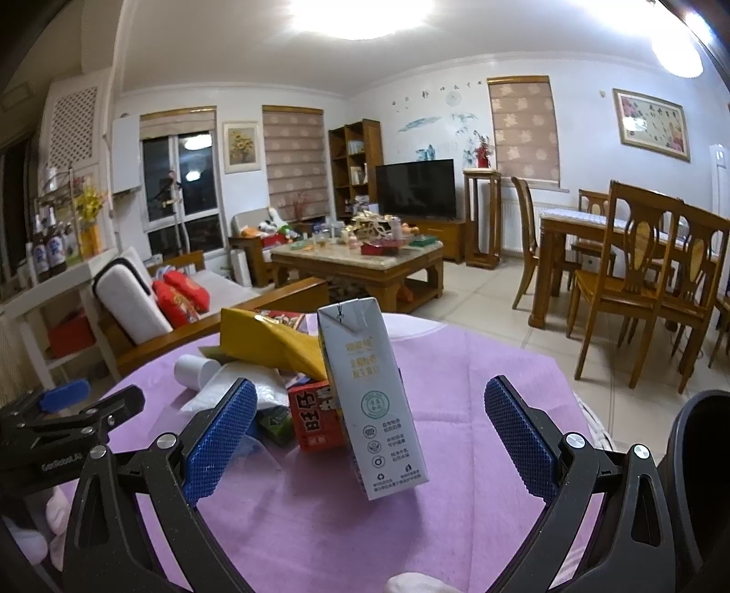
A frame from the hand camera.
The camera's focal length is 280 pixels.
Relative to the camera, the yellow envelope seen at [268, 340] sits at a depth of 24.3 centimetres.
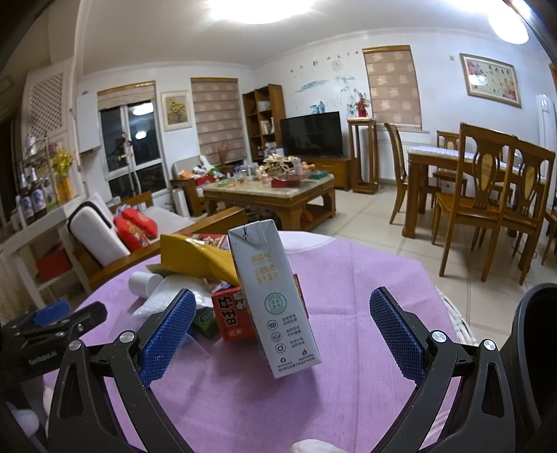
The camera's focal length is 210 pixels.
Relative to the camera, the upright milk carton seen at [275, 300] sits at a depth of 14.3 centimetres.
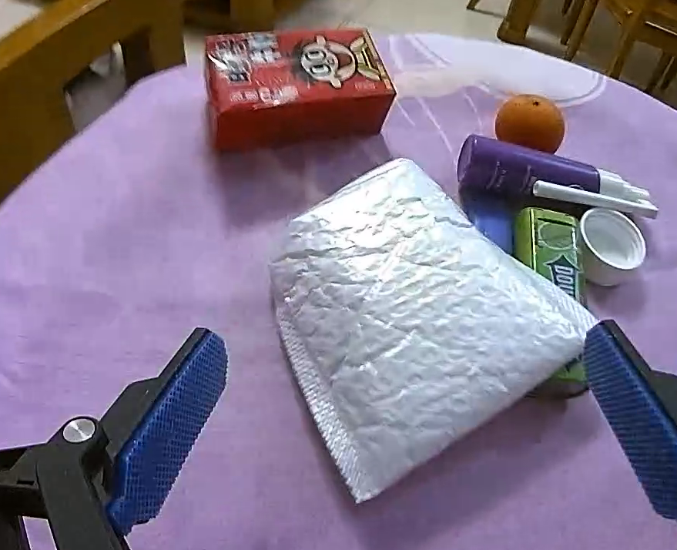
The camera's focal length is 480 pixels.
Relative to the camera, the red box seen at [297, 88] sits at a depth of 20.0 centimetres.
